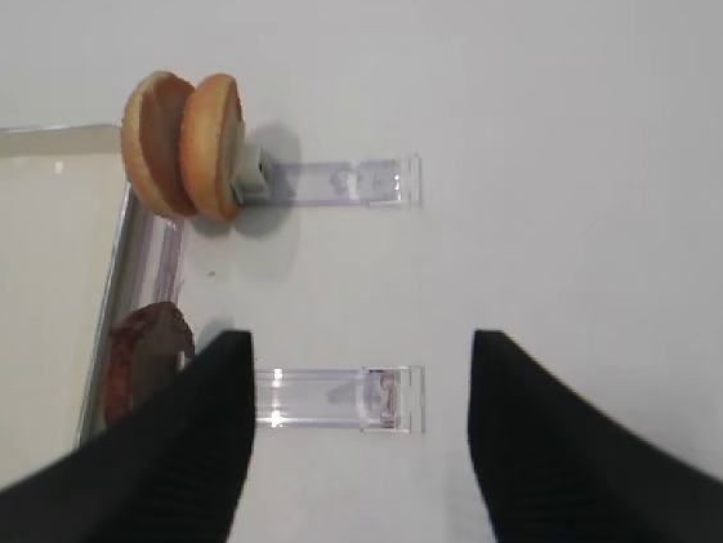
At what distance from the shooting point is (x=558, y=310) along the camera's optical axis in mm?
388

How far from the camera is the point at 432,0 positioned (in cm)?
48.4

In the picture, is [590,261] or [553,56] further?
[553,56]

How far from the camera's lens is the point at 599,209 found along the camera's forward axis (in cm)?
40.8

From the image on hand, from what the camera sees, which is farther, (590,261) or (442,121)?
(442,121)

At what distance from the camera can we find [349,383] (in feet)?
1.268

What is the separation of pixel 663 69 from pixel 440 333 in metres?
0.248

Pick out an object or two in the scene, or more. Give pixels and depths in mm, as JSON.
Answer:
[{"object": "tray", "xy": [38, 262], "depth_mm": 440}, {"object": "meat patty", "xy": [144, 359], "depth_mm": 324}]

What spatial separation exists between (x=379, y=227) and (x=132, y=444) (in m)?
0.347

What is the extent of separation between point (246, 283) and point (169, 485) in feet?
1.137

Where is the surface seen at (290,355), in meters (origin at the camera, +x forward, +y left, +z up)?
(0.397, 0.044, -0.052)

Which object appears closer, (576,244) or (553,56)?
(576,244)

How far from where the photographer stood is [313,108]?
0.460 m

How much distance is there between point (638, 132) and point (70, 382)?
1.337ft

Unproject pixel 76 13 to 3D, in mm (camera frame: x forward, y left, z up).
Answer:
(513, 234, 212)

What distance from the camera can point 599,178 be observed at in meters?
0.415

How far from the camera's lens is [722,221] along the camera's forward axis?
0.395 meters

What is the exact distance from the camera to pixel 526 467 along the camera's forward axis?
90mm
